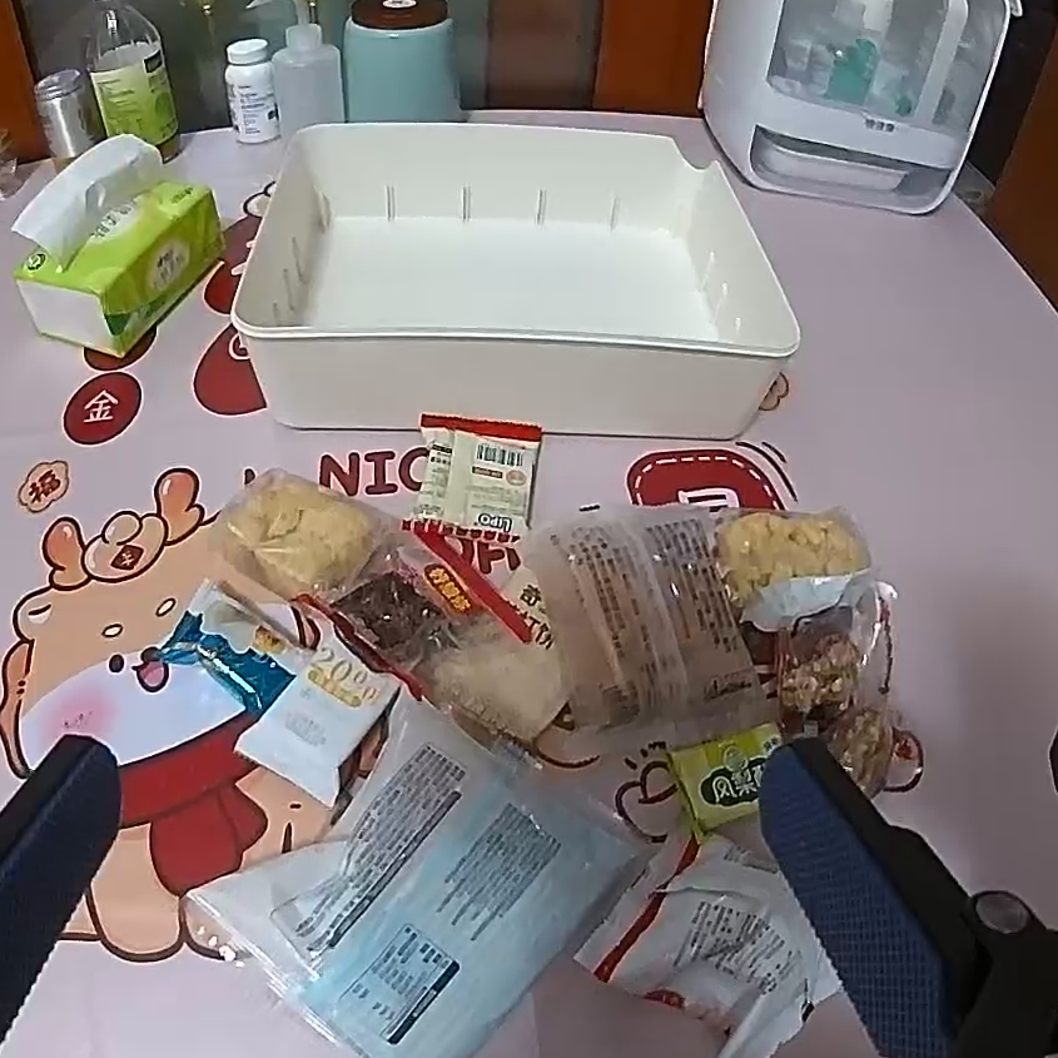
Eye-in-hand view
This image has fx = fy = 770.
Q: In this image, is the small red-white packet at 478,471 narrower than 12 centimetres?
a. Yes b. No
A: a
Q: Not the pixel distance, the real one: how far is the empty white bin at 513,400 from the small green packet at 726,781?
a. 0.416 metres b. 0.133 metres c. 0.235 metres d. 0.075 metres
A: c
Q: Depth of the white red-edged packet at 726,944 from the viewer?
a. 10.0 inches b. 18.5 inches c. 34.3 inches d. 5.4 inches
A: a
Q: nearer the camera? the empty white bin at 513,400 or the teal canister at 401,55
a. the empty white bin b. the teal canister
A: a
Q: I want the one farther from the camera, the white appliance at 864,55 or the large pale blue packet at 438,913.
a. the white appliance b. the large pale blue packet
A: a
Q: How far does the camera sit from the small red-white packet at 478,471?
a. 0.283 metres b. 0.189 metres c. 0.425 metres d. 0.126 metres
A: c
